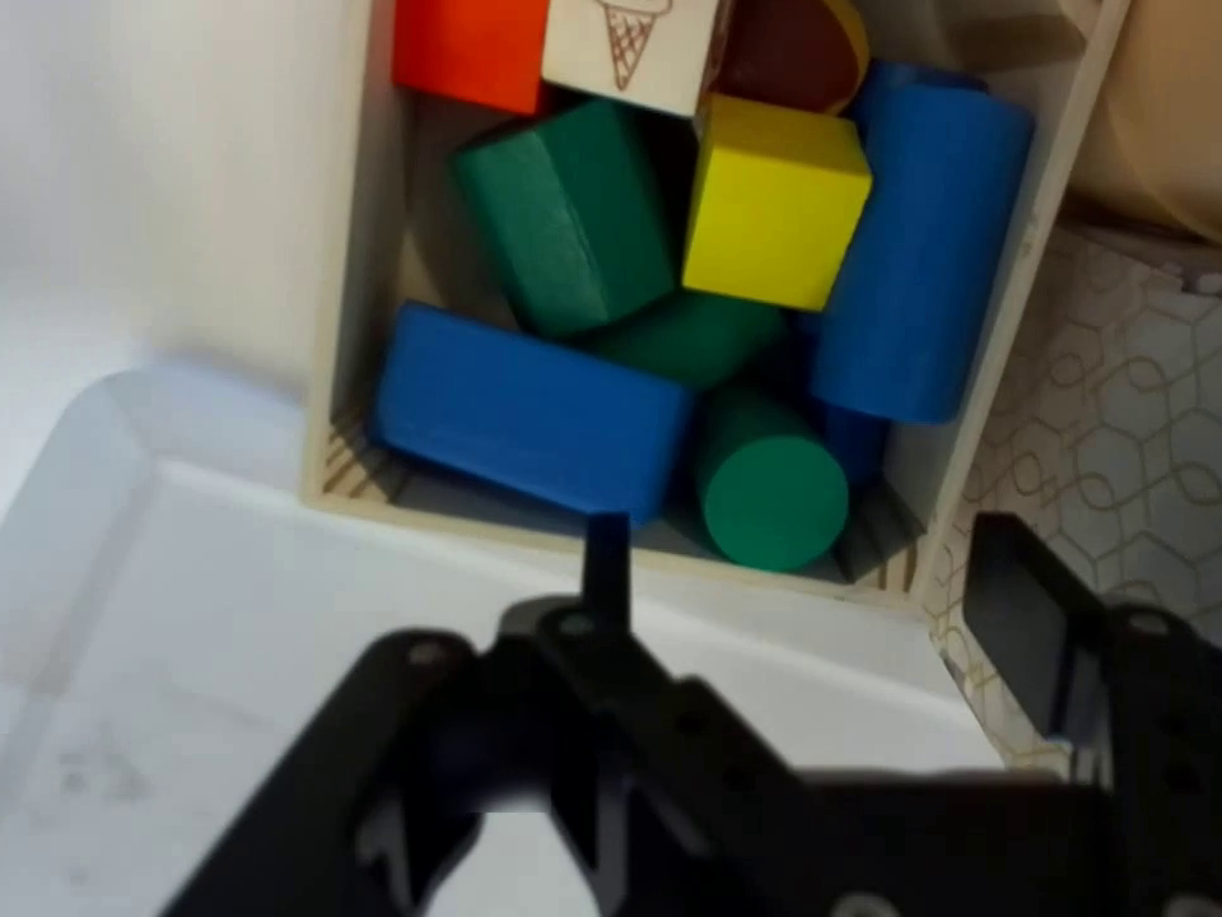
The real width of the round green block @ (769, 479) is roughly 0.028 m.
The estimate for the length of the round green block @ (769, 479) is 0.040 m.
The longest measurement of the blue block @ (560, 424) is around 0.059 m.
